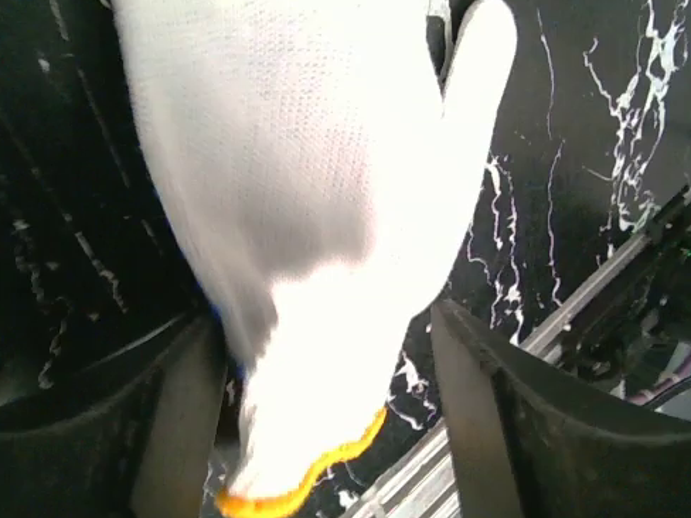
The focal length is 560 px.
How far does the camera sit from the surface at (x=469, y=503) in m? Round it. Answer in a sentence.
The surface at (x=469, y=503) appears at a camera distance of 0.11 meters.
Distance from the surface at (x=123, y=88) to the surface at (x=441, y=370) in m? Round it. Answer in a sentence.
The actual distance between the surface at (x=441, y=370) and the surface at (x=123, y=88) is close to 0.10 meters.
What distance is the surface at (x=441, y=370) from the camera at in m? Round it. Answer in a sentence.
Along the camera's viewing axis, the surface at (x=441, y=370) is 0.14 meters out.
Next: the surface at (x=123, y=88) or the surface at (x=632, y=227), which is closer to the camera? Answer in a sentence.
The surface at (x=123, y=88) and the surface at (x=632, y=227) differ in depth, and the closer of them is the surface at (x=123, y=88).
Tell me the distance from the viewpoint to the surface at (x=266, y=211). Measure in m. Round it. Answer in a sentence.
From the viewpoint of this photo, the surface at (x=266, y=211) is 0.13 meters away.
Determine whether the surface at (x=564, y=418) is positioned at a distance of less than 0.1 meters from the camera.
yes
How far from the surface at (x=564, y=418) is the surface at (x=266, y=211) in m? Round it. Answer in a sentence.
In the real scene, the surface at (x=266, y=211) and the surface at (x=564, y=418) are separated by 0.08 meters, point to point.
